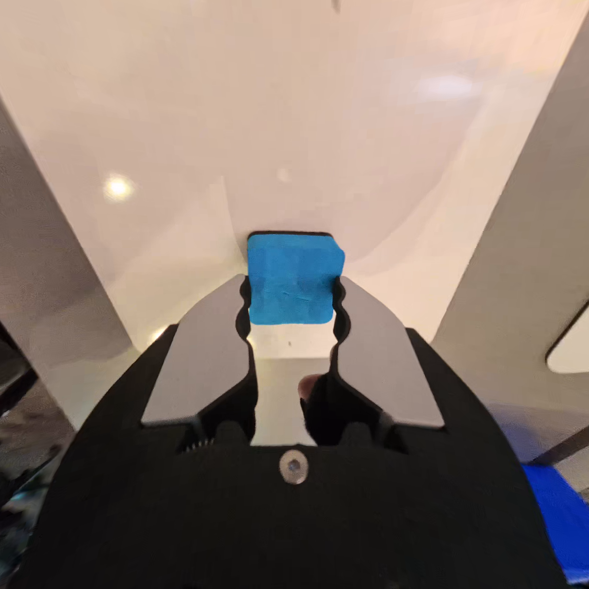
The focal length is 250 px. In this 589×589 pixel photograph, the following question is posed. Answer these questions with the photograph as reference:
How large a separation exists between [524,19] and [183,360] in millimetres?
176

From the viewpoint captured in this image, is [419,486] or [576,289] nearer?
[419,486]

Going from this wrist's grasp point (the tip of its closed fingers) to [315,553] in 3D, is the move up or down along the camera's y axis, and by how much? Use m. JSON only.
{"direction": "down", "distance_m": 0.050}

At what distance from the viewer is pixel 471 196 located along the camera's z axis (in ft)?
0.44

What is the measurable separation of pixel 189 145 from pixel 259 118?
34 millimetres

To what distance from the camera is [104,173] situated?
0.12 meters

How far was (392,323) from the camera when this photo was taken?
0.311 ft

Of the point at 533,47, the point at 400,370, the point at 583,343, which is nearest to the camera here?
the point at 400,370

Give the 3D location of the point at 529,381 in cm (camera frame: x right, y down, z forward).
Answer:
(22.6, 8.3, 23.7)

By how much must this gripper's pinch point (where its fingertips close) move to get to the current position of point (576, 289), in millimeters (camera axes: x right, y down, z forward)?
(199, 5, 30)

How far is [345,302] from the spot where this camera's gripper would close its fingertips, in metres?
0.05

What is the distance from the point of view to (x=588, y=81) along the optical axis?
0.11m

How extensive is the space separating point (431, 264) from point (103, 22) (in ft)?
0.62

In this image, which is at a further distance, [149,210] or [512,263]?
[512,263]

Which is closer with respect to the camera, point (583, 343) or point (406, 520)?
point (406, 520)

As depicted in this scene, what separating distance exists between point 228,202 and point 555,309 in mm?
242

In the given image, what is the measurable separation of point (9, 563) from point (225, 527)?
2998 millimetres

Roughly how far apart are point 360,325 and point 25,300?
0.686ft

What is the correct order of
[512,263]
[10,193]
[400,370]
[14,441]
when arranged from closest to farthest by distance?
1. [400,370]
2. [10,193]
3. [512,263]
4. [14,441]

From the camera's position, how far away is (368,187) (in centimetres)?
12.8

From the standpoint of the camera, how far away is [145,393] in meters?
0.07

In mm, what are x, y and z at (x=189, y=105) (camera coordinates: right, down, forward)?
(-45, -81, 105)

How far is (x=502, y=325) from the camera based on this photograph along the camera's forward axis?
0.19m

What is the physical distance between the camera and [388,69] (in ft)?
0.33

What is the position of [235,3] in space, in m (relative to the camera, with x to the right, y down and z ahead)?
(-0.021, -0.105, 0.089)

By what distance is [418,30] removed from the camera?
9.5 centimetres

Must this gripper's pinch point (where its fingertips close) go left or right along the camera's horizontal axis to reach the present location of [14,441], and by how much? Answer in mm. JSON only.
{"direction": "left", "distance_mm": 1928}
